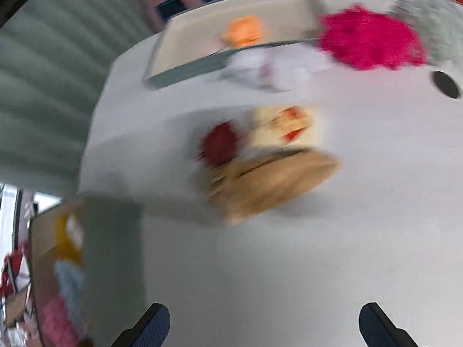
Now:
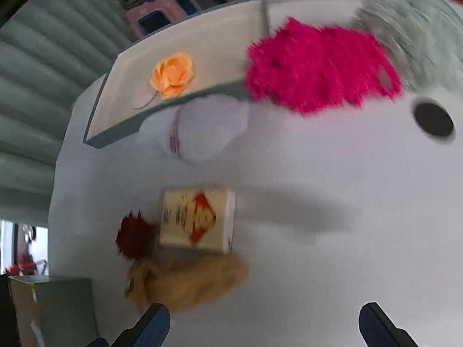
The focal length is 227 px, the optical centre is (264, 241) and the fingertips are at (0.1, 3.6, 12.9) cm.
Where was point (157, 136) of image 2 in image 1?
[249, 65]
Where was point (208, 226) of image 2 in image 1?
[300, 128]
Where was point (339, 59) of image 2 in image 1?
[387, 34]
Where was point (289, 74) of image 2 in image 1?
[355, 39]
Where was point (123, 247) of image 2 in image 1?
[211, 148]
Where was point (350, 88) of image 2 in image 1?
[392, 55]
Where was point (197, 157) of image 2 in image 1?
[283, 84]
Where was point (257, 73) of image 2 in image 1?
[331, 34]
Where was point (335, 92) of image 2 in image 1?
[384, 56]
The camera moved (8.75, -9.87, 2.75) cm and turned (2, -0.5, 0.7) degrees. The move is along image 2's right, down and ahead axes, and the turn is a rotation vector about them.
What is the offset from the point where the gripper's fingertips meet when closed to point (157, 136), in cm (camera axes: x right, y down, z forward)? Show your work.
Match in image 1: (249, 65)
Lens distortion: too large to triangulate
Depth ≈ 19.2 cm
Right of the camera ≈ -10.7 cm
Down from the camera ≈ -10.5 cm
From the fingertips = (right, down, depth) - fingertips = (-10.7, -10.5, 19.2) - (0.1, 3.6, 12.9) = (-10.8, -14.1, 6.3) cm
Between the fingers? no
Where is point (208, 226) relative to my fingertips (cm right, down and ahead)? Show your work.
Match in image 1: (300, 128)
Lens distortion: noticeable, but triangulation still works here
Corrected for the turn = (300, 128) rotated by (-2, 0.5, -0.7) degrees = (300, 137)
Shift in x = 300 - 208 = 92 px
Pixels from centre = 300 - 264 = 36 px
Depth = (focal length * move right - pixels from centre * move ahead) / shift = (227 * 8.75 - 36 * 2.75) / 92 = (1986.25 - 99) / 92 = 1887.25 / 92 = 20.5 cm
Right of the camera = (x - centre x) * depth / focal length = (208 - 264) * 20.5 / 227 = -5.1 cm
Down from the camera = (y - centre y) * depth / focal length = (226 - 241) * 20.5 / 227 = -1.4 cm
From the fingertips = (right, down, depth) - fingertips = (-5.1, -1.4, 20.5) - (0.1, 3.6, 12.9) = (-5.2, -5.0, 7.6) cm
Between the fingers? no
